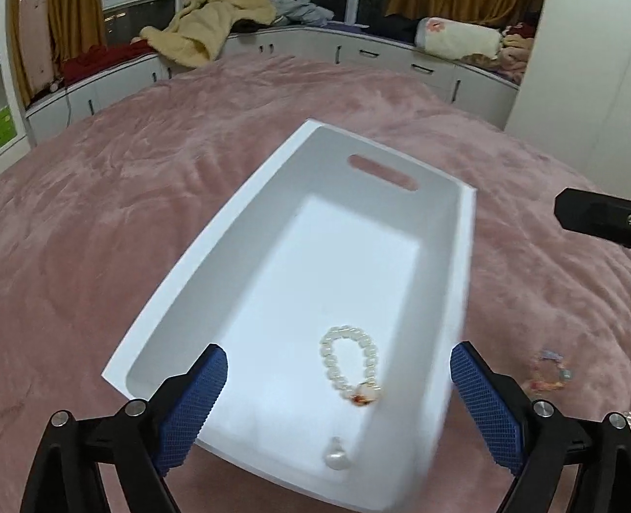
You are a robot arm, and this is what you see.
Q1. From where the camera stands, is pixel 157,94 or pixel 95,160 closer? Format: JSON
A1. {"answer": "pixel 95,160"}

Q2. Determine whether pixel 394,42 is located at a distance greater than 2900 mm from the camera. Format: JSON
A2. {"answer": false}

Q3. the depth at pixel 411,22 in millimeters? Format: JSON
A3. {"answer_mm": 1319}

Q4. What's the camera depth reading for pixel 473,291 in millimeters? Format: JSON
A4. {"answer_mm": 301}

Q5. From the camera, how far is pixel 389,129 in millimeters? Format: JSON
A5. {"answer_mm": 517}

